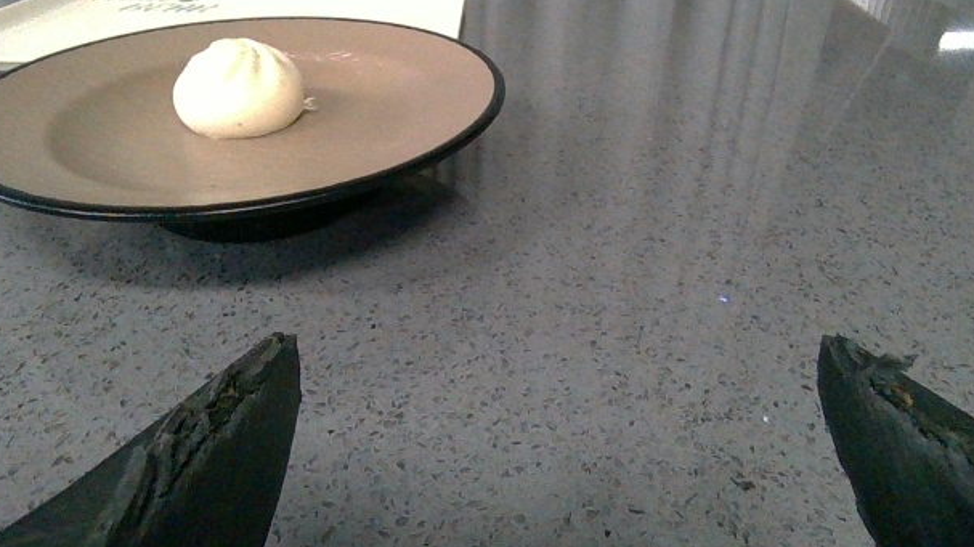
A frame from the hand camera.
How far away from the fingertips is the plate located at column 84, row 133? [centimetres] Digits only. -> 25.3
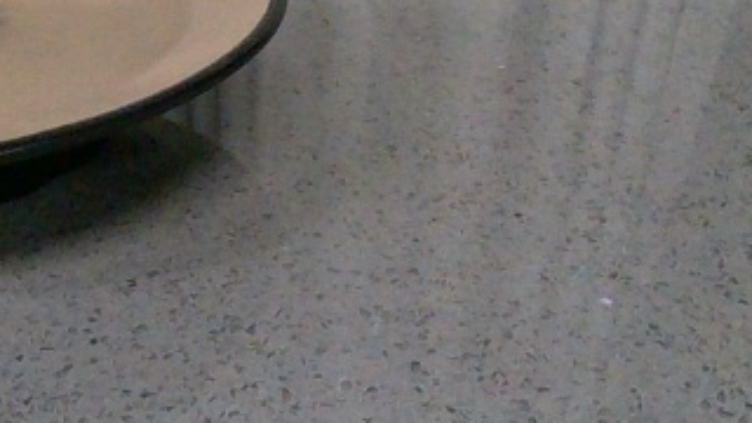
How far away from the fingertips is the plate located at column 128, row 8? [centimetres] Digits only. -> 24.3
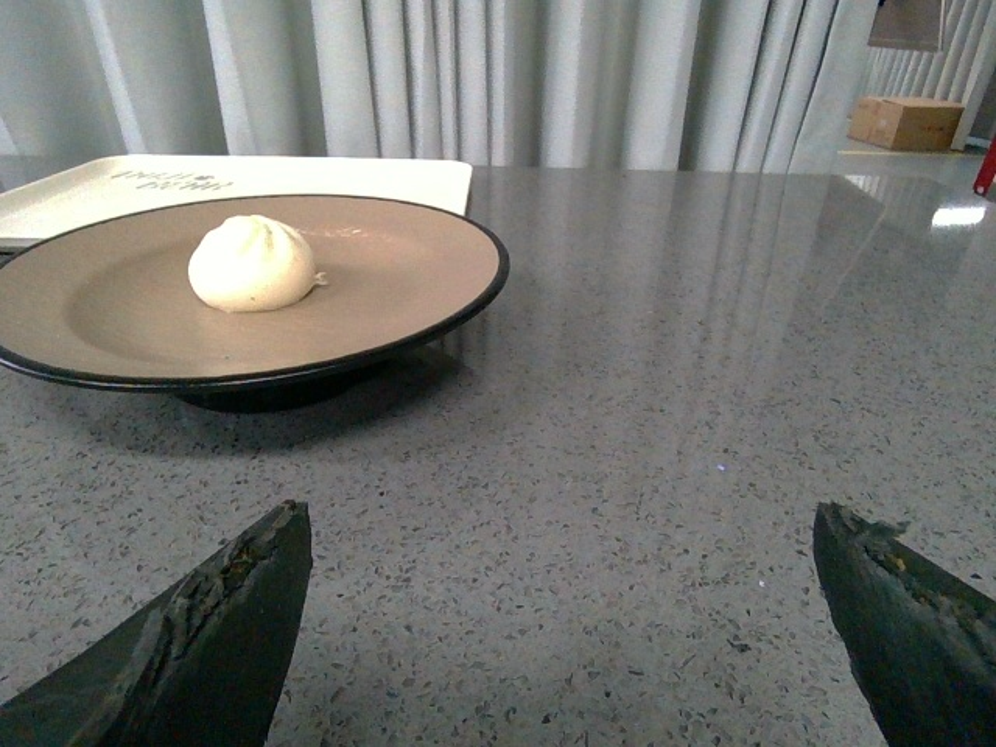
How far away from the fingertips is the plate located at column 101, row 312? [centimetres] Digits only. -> 24.9
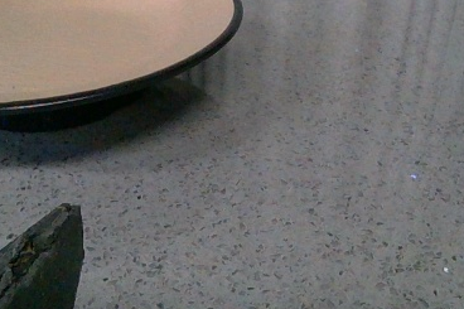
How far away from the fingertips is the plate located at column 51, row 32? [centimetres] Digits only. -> 25.5
